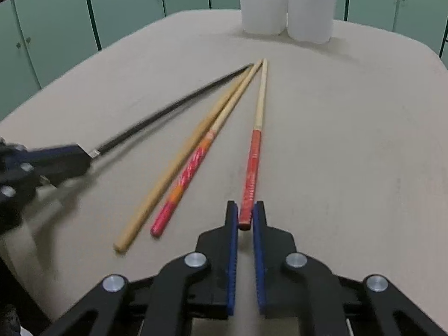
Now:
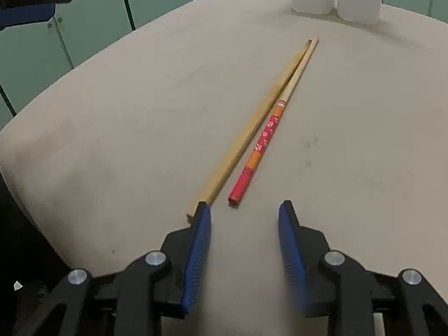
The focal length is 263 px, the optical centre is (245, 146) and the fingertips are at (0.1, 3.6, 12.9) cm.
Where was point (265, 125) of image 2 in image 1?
[191, 158]
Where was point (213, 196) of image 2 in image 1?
[138, 228]
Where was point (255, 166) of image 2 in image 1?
[178, 200]
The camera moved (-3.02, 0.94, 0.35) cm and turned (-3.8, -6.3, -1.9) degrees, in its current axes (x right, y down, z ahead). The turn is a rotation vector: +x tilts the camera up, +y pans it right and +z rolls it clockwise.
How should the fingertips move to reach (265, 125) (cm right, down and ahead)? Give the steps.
Same point in image 1: (191, 158)
Lens distortion: small
Corrected for the turn = (191, 158) rotated by (3.8, 6.3, 1.9) degrees = (221, 139)
Disparity in x = 221 − 265 = -44 px
Pixels from centre = 221 − 245 = -24 px
Depth = (focal length × move right − pixels from centre × move ahead) ÷ disparity = (263 × (-3.02) − (-24) × 0.35) ÷ (-44) = (-794.26 − (-8.4)) ÷ (-44) = -785.86 ÷ (-44) = 17.9 cm
Right of the camera = (x − centre x) × depth ÷ focal length = (265 − 245) × 17.9 ÷ 263 = 1.4 cm
Down from the camera = (y − centre y) × depth ÷ focal length = (125 − 146) × 17.9 ÷ 263 = -1.4 cm
Offset = (right, down, depth) − fingertips = (1.4, -1.4, 17.9) − (0.1, 3.6, 12.9) = (1.3, -5.0, 5.0) cm
Is that point where the fingertips would close? no
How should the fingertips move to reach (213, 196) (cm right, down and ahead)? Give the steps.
Same point in image 1: (138, 228)
Lens distortion: too large to triangulate
Depth ≈ 14.0 cm
Right of the camera = (x − centre x) × depth ÷ focal length = (213 − 245) × 14.0 ÷ 263 = -1.7 cm
Down from the camera = (y − centre y) × depth ÷ focal length = (196 − 146) × 14.0 ÷ 263 = 2.7 cm
Offset = (right, down, depth) − fingertips = (-1.7, 2.7, 14.0) − (0.1, 3.6, 12.9) = (-1.8, -0.9, 1.1) cm
Is that point where the fingertips would close? maybe
